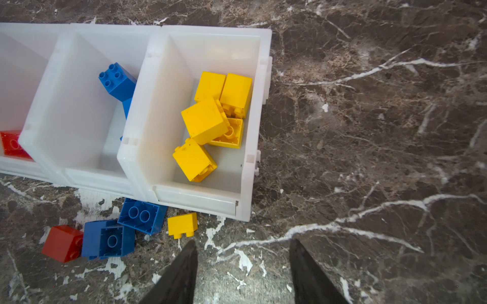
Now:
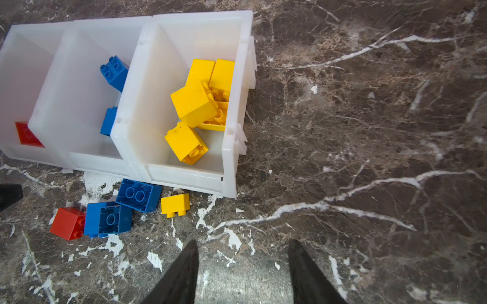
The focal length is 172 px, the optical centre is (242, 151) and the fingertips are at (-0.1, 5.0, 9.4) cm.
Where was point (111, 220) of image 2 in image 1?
[113, 242]
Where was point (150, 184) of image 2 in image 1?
[156, 204]
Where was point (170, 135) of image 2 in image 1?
[178, 153]
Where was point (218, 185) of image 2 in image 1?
[232, 208]
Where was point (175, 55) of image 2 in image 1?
[183, 66]
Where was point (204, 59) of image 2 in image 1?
[214, 73]
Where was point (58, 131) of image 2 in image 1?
[53, 146]
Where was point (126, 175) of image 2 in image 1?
[129, 194]
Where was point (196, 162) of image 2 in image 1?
[204, 179]
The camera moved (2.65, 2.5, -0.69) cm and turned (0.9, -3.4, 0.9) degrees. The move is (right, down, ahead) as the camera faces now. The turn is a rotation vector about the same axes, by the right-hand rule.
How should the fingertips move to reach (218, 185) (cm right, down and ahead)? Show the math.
Match in image 1: (232, 208)
Lens distortion: small
Corrected for the turn = (232, 208) rotated by (-0.9, 3.4, -0.9) degrees = (243, 211)
Shift in y = 211 - 185 = 26 px
Pixels from centre = 211 - 151 = 60 px
Depth = (focal length · move down - pixels from centre · move ahead) / shift = (172 · 2.5 - 60 · (-0.69)) / 26 = (430 - (-41.4)) / 26 = 471.4 / 26 = 18.1 cm
Right of the camera ≈ -2.5 cm
Down from the camera ≈ 3.3 cm
Offset = (right, down, depth) - fingertips = (-2.5, 3.3, 18.1) - (-0.1, 5.0, 9.4) = (-2.4, -1.7, 8.7) cm
Between the fingers? no
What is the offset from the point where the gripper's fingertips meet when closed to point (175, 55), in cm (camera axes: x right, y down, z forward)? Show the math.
Match in image 1: (183, 66)
Lens distortion: small
Corrected for the turn = (183, 66) rotated by (-0.9, 3.4, -0.9) degrees = (193, 72)
Shift in x = 193 - 175 = 18 px
Pixels from centre = 193 - 242 = -49 px
Depth = (focal length · move right - pixels from centre · move ahead) / shift = (172 · 2.65 - (-49) · (-0.69)) / 18 = (455.8 - 33.81) / 18 = 421.99 / 18 = 23.4 cm
Right of the camera ≈ -9.1 cm
Down from the camera ≈ -12.3 cm
Offset = (right, down, depth) - fingertips = (-9.1, -12.3, 23.4) - (-0.1, 5.0, 9.4) = (-9.0, -17.3, 14.0) cm
Between the fingers? no
